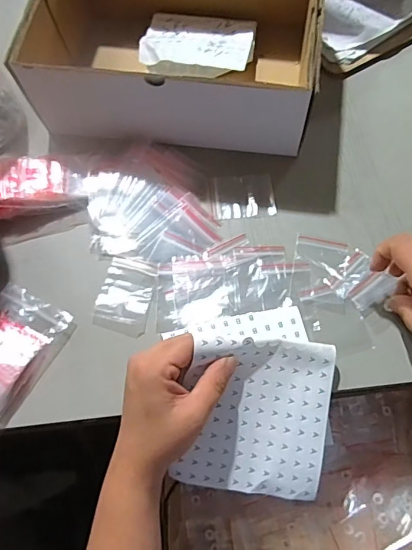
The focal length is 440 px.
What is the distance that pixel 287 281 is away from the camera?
421mm

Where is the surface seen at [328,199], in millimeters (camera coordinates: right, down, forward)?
(127, -79, 454)

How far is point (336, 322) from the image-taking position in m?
0.40

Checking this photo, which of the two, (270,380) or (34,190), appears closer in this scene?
(270,380)

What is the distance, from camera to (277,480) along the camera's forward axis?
37.0 cm

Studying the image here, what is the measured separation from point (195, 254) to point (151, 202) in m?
0.07

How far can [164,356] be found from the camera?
0.33m

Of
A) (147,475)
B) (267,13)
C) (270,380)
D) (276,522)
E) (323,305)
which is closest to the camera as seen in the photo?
(147,475)

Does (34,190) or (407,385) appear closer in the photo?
(407,385)

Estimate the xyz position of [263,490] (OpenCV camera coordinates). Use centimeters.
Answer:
(4.8, 17.8, 37.2)

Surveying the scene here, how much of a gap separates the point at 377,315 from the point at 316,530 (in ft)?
0.73

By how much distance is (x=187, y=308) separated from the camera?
1.342ft

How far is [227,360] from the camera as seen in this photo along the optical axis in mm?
351

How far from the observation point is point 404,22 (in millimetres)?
512

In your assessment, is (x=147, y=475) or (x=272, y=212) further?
(x=272, y=212)

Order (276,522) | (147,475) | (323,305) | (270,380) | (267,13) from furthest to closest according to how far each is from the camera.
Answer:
(267,13) → (276,522) → (323,305) → (270,380) → (147,475)

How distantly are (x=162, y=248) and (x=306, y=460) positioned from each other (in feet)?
0.76

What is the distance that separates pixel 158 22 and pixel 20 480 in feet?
2.33

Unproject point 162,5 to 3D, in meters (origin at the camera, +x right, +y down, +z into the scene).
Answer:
(-0.053, -0.330, 0.526)

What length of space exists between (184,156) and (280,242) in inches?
5.62

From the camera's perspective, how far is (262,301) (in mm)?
414

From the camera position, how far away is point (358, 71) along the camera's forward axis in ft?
1.69

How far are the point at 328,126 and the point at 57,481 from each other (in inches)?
27.41
